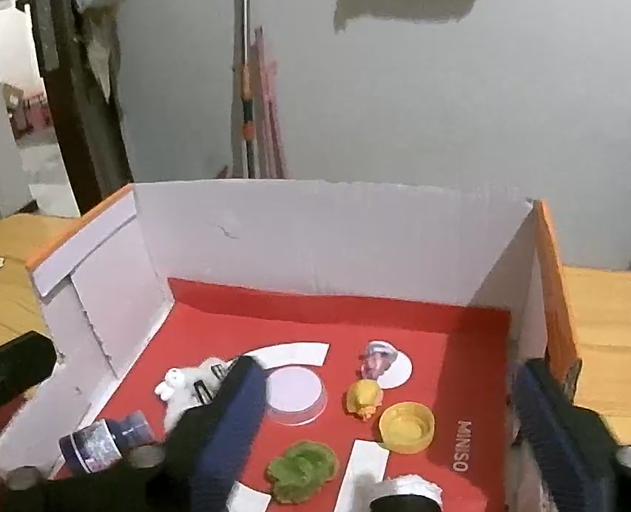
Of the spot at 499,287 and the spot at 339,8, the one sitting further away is the spot at 339,8.
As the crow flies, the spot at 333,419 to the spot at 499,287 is 0.129 m.
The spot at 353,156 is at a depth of 1.292 m.
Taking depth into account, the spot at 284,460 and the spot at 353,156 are 1.154 m apart.
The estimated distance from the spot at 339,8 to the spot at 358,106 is 0.275 m.
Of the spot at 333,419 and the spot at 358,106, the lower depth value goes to the spot at 333,419.
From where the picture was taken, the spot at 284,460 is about 0.213 m away.
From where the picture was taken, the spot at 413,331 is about 0.300 m away.
